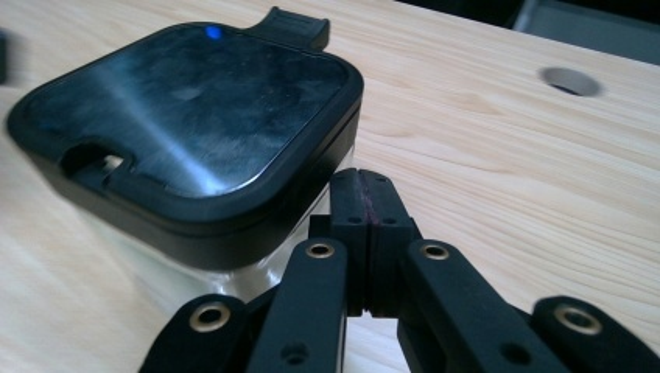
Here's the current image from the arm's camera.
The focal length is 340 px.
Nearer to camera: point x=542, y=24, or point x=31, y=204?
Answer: point x=31, y=204
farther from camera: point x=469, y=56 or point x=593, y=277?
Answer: point x=469, y=56
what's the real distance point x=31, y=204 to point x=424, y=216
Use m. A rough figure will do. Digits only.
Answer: 0.20
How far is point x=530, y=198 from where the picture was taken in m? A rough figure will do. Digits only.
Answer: 0.19
